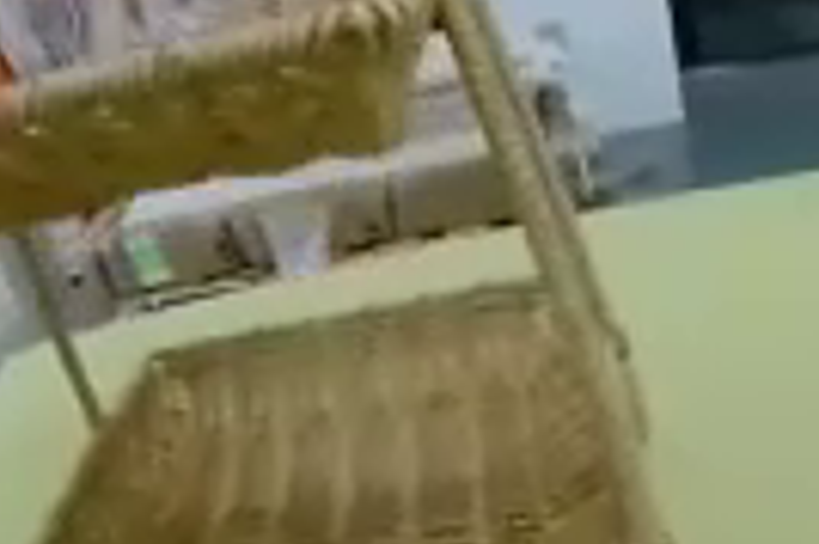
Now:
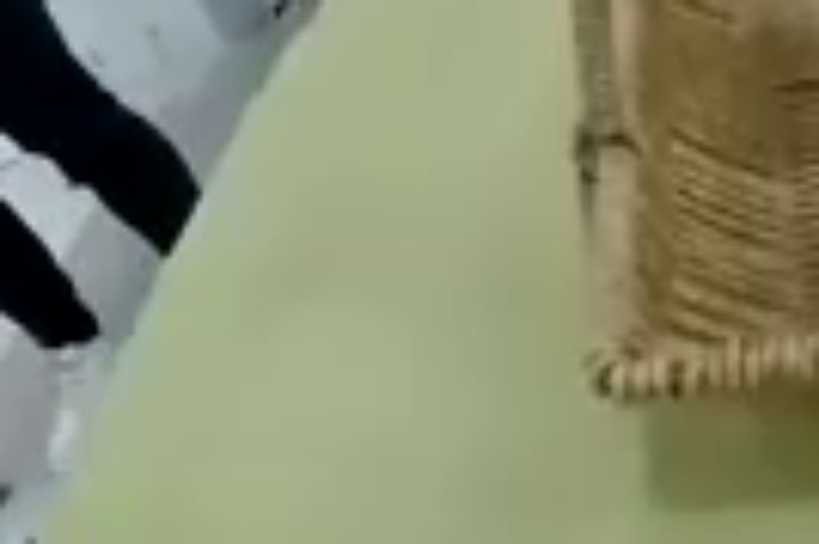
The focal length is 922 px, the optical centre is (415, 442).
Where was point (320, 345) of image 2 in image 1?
out of view
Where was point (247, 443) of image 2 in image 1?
out of view
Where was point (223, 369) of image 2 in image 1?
out of view
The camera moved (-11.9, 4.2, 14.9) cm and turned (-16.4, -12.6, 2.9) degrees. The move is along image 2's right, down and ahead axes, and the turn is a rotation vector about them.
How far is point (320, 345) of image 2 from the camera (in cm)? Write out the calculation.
Same point in image 1: out of view, so can't triangulate
Estimated depth ≈ 27.8 cm
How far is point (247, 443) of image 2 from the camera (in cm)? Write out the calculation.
Same point in image 1: out of view, so can't triangulate
Estimated depth ≈ 26.4 cm
